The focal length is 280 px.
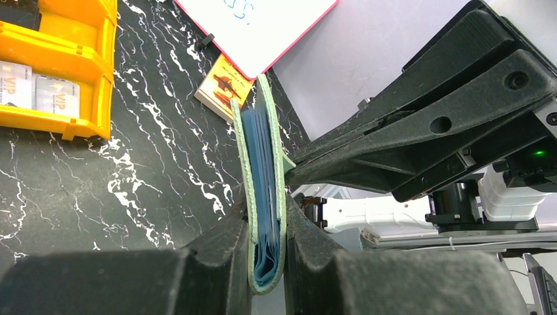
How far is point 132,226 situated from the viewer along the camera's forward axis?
0.48 m

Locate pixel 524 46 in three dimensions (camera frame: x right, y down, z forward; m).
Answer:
(0.109, -0.050, 0.122)

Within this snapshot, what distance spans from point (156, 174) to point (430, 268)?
554mm

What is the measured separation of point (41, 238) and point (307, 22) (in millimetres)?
665

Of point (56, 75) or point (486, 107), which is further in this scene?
point (56, 75)

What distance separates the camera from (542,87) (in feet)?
0.37

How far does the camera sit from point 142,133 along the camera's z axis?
0.54m

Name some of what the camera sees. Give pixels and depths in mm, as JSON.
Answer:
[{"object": "closed card holder", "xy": [263, 144], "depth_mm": 105}]

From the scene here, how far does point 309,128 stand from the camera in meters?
0.86

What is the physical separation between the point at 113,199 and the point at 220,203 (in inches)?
8.05

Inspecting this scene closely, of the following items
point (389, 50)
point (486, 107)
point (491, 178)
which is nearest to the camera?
point (486, 107)

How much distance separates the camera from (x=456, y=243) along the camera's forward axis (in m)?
0.66

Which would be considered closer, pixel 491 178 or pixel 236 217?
pixel 236 217

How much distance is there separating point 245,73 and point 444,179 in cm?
61.2

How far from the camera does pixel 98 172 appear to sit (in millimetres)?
471

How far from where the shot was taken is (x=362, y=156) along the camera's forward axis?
0.502 feet

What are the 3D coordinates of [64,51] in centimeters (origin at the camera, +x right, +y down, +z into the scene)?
(-30.9, -16.1, 41.4)

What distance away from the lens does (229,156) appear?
2.133ft
